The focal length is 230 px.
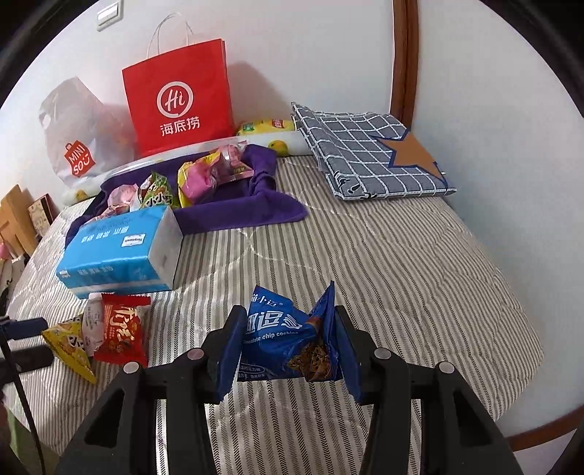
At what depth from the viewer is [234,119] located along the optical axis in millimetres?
504

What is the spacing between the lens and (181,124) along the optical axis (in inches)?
15.11

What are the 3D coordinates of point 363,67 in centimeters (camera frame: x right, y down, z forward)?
(20.6, -50.9, 43.1)

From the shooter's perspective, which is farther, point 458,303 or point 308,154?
point 308,154

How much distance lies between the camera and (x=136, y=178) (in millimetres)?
369

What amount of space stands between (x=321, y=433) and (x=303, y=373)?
0.07m

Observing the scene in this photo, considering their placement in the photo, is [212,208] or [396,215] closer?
[212,208]

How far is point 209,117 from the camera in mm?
387

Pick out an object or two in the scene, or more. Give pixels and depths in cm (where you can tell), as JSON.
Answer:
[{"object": "red paper bag", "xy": [179, 99], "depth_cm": 34.2}, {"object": "white plastic bag", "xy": [79, 135]}, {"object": "blue chocolate chip cookie packet", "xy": [283, 334], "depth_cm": 9.9}, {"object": "purple cloth", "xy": [237, 205], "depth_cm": 25.6}, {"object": "star", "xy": [411, 153], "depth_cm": 37.9}]

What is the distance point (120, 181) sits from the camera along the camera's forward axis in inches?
14.24

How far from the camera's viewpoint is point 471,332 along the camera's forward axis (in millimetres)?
164

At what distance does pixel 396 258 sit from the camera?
0.784 feet

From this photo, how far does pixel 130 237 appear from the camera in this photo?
0.18 m

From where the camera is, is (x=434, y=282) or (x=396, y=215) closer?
(x=434, y=282)

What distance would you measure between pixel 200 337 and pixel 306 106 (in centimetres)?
58.6

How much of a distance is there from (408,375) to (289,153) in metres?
0.44

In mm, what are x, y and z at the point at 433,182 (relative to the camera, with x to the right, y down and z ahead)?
(261, -128, 328)

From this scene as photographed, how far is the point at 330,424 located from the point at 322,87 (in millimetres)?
666
